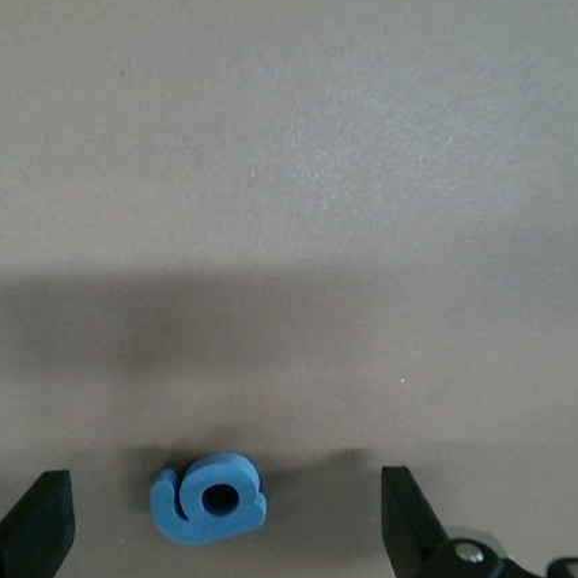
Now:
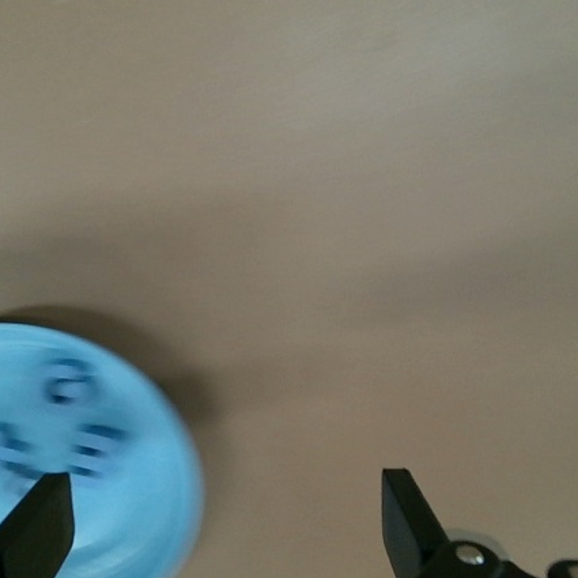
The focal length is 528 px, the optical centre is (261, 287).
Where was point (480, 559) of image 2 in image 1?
on the gripper
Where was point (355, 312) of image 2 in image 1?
out of view
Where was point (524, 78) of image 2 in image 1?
out of view
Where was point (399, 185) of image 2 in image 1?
out of view
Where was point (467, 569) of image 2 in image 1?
on the gripper
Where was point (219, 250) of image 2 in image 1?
out of view
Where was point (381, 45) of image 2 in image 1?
out of view
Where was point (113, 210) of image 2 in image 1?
out of view
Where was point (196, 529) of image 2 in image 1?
out of view
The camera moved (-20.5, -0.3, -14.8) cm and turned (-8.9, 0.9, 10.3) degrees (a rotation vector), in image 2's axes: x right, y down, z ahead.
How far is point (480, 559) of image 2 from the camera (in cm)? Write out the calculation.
In image 1: it moves with the camera, so can't triangulate
Depth by eye ~ 10.1 cm
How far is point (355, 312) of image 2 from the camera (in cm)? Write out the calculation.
In image 1: out of view, so can't triangulate
Depth by eye ~ 30.3 cm
